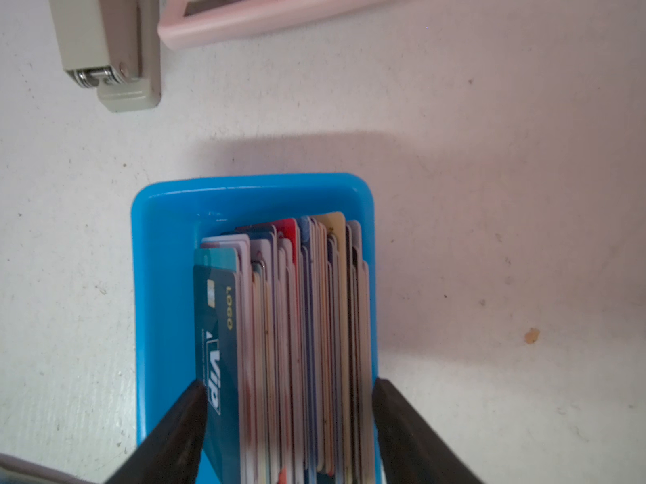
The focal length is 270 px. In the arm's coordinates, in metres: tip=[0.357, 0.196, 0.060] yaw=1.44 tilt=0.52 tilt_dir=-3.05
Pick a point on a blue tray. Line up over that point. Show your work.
Blue tray: pixel (186, 210)
Going straight down, the gripper lands at: (282, 396)
Offset right in the image: about -0.043 m
Offset up in the image: about 0.064 m
Image right, in the arm's axes = (cos(yaw), sin(yaw)) = (cos(1.44), sin(1.44)) = (0.130, 0.991)
Image up, in the arm's axes = (-sin(yaw), cos(yaw)) = (-0.991, 0.130)
Move = offset right * image right + offset up * image up = -0.043 * (0.130, 0.991) + 0.064 * (-0.991, 0.130) = (-0.069, -0.034) m
New position = tip + move = (0.357, 0.196) + (-0.069, -0.034) = (0.288, 0.162) m
Distance to move = sqrt((-0.069)^2 + (-0.034)^2) = 0.077 m
Lined up to begin with (within 0.02 m)? 0.077 >= 0.02, so no
